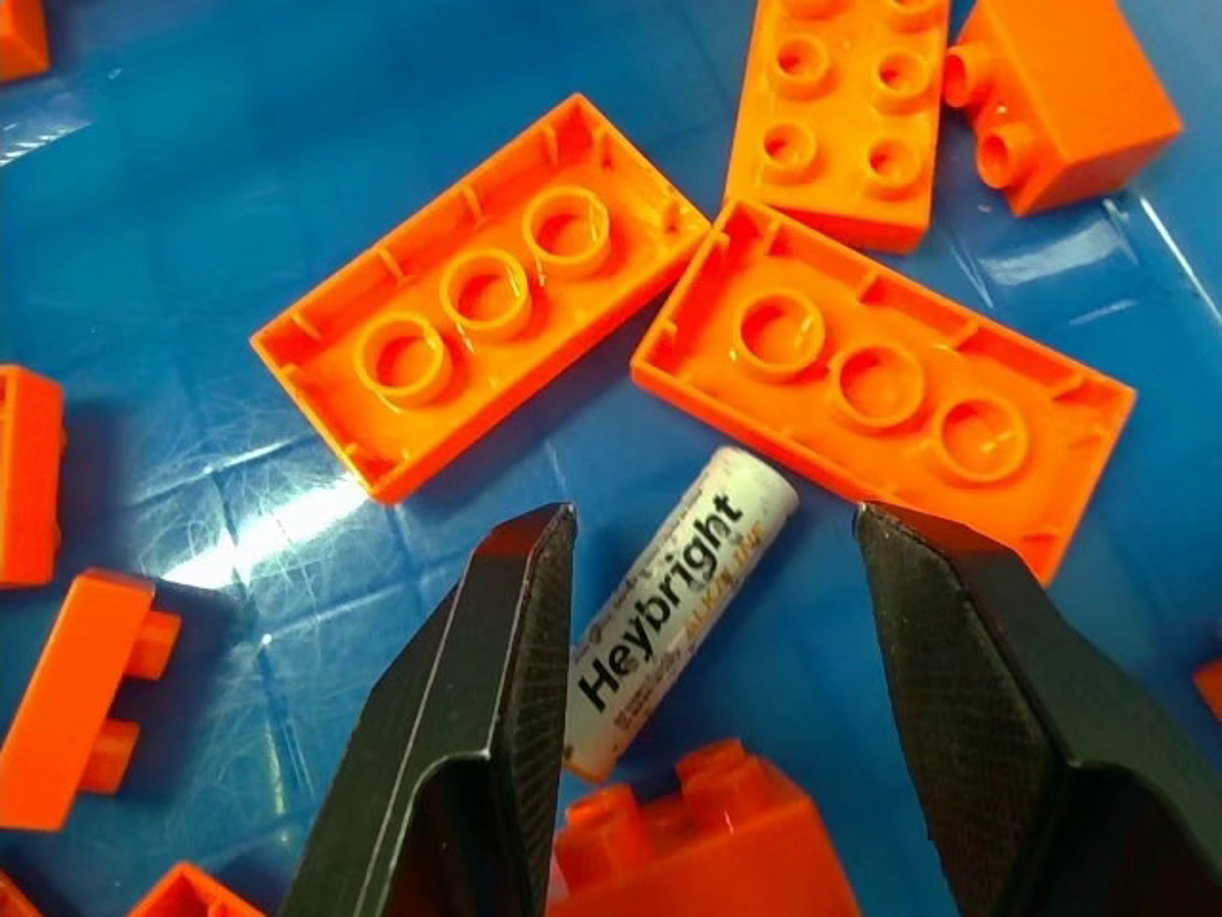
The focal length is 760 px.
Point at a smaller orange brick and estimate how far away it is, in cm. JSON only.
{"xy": [695, 841], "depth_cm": 8.9}
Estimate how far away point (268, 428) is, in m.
0.123
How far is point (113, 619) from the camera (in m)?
0.101
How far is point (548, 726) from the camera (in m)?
0.081
